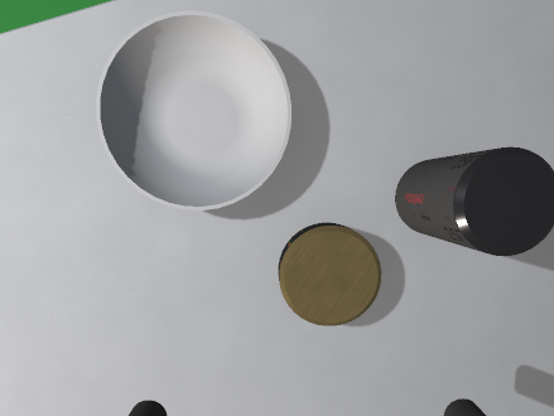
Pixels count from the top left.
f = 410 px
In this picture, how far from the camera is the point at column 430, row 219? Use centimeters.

28.8 centimeters

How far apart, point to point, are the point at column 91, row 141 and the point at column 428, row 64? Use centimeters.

29.5 centimeters

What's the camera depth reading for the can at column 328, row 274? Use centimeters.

33.1 centimeters

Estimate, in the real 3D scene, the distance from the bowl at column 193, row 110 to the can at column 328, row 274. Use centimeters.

17.7 centimeters

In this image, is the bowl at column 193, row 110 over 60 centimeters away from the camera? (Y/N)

N

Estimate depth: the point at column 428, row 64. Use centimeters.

35.9 centimeters

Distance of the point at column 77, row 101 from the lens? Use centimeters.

35.3 centimeters

